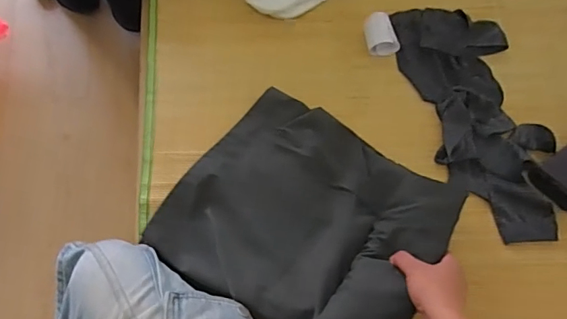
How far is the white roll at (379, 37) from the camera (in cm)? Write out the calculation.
Edge pixels: (381, 12), (381, 56)
Real size ≈ 7.3 cm
Apparent size = 56 - 12 = 44 px
Focal length ≈ 470 px
Depth = focal length * real size / apparent size = 470 * 7.3 / 44 = 78.0 cm
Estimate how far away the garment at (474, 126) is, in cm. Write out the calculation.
Edge pixels: (439, 9), (531, 242)
Real size ≈ 38.3 cm
Apparent size = sqrt((531 - 439)^2 + (242 - 9)^2) = 251 px
Depth = focal length * real size / apparent size = 470 * 38.3 / 251 = 71.7 cm
